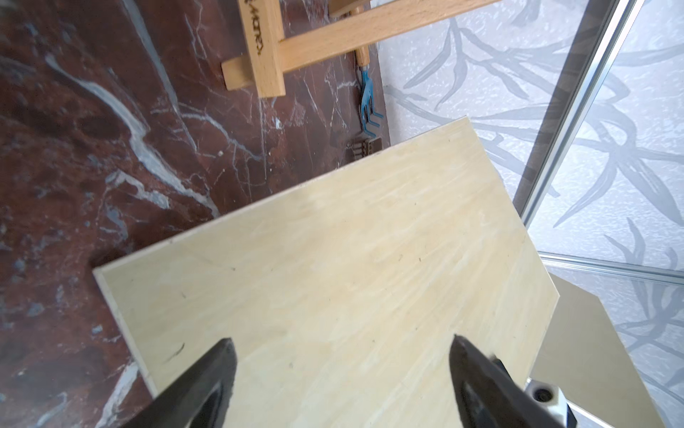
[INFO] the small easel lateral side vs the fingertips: Left.
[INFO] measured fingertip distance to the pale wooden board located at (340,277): 10.1 centimeters.
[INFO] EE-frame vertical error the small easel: 10.4 centimeters up.
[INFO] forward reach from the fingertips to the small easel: 13.0 centimeters.
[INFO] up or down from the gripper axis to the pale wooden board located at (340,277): Down.
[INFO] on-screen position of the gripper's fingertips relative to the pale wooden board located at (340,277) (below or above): Below.
